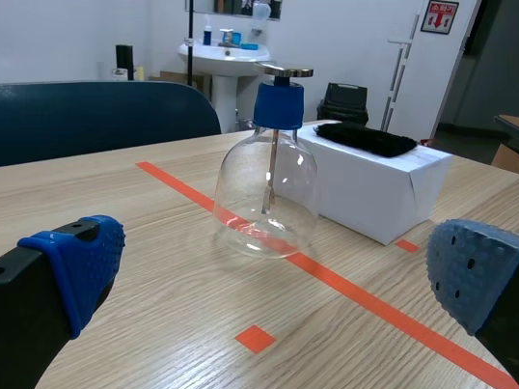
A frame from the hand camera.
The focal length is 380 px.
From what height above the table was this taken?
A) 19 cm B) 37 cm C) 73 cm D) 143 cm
A)
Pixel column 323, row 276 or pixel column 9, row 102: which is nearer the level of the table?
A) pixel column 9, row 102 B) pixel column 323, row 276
B)
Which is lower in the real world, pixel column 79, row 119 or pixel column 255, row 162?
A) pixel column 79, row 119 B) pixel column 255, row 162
A)
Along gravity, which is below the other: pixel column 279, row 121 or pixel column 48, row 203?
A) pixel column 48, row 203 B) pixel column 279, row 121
A)
